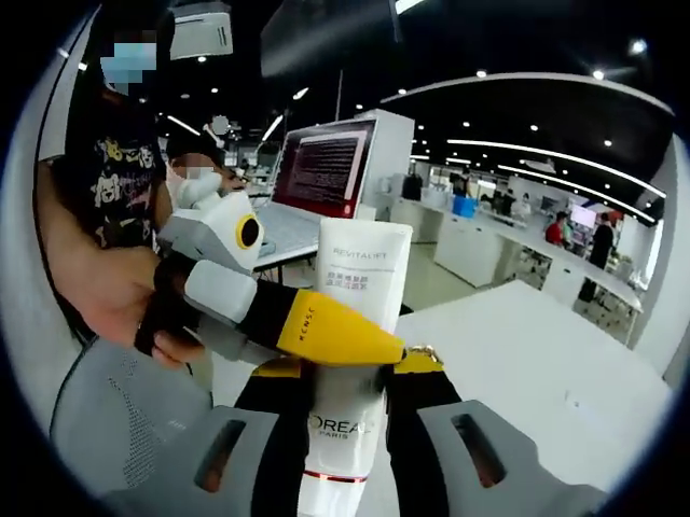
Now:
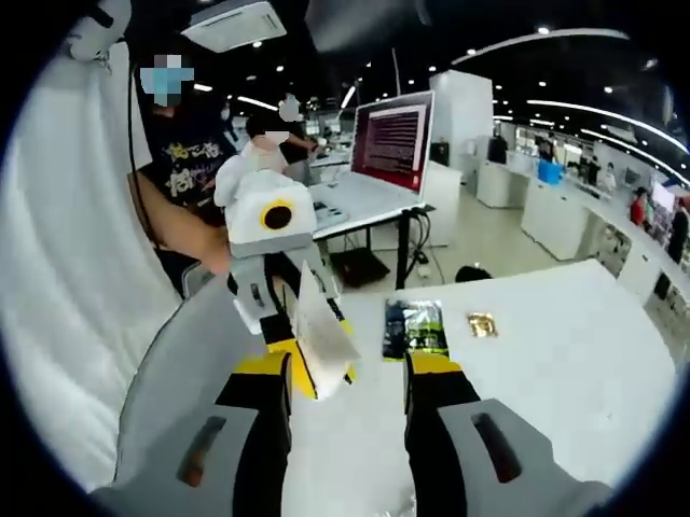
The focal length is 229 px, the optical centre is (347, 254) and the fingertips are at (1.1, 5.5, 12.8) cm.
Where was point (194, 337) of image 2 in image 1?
[99, 396]
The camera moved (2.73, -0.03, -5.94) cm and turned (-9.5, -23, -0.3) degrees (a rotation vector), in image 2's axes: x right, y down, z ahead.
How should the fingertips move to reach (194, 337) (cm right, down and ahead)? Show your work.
Match in image 1: (99, 396)
Lens distortion: too large to triangulate
Estimated depth ≈ 24.5 cm
Right of the camera ≈ -20.7 cm
Down from the camera ≈ 11.3 cm
From the fingertips = (right, down, depth) − fingertips = (-20.7, 11.3, 24.5) − (1.1, 5.5, 12.8) = (-21.8, 5.8, 11.7) cm
Between the fingers? no
